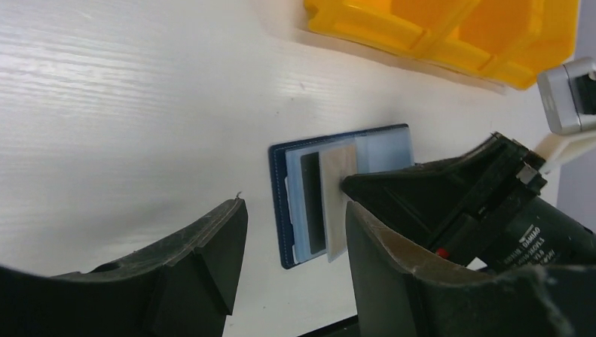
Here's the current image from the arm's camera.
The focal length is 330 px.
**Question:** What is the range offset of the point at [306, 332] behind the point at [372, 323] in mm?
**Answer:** The point at [306, 332] is 207 mm farther back.

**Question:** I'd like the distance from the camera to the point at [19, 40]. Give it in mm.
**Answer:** It's roughly 165 mm from the lens.

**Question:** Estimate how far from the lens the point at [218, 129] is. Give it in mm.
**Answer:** I'd estimate 227 mm.

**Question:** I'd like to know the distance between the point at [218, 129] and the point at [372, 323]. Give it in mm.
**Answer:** 174 mm

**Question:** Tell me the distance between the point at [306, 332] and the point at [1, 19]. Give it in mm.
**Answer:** That's roughly 298 mm.

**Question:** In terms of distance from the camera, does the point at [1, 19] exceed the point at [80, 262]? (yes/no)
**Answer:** no

